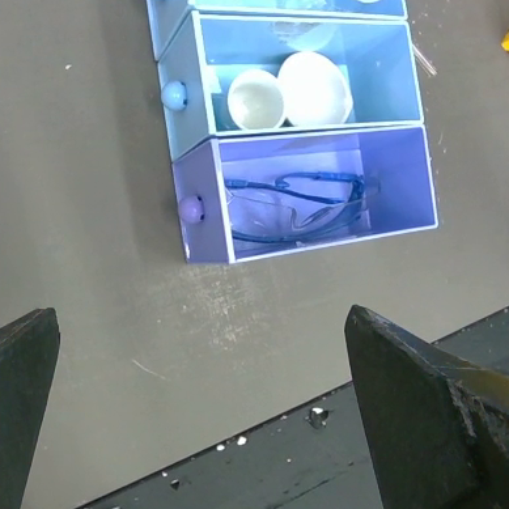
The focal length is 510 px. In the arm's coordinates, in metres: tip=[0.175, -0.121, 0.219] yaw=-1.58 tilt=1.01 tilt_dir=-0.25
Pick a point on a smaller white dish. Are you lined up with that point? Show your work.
Smaller white dish: at (255, 94)
Where the gripper would land if it went straight down: (94, 312)
Gap right in the picture ≈ 0.104 m
Gap up in the picture ≈ 0.151 m
Picture right, in the arm's axes = (cos(yaw), sin(yaw)) = (cos(-1.58), sin(-1.58)) = (-0.009, -1.000)
Picture up, in the arm's axes = (-sin(yaw), cos(yaw)) = (1.000, -0.009)
Move = gap right · picture right + gap up · picture up = 0.104 · (-0.009, -1.000) + 0.151 · (1.000, -0.009) = (0.150, -0.105) m
Goal = tip + move = (0.175, -0.121) + (0.150, -0.105) = (0.325, -0.226) m
Length of the move = √(0.150² + (-0.105)²) = 0.183 m
Lined up (within 0.02 m)? 0.183 ≥ 0.02, so no
